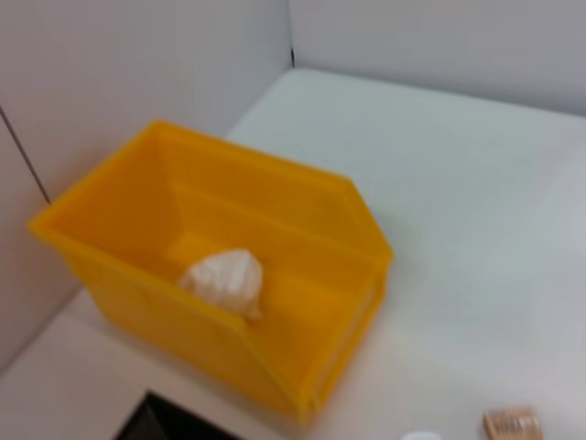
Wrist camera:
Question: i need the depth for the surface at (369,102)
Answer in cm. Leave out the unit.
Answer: 67.5

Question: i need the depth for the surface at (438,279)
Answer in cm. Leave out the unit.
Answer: 47.5

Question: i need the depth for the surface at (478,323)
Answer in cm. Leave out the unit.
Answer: 43.9

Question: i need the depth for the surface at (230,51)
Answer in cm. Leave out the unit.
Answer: 62.1

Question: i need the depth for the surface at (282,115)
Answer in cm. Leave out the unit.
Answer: 67.7

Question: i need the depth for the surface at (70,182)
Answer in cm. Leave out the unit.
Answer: 46.8

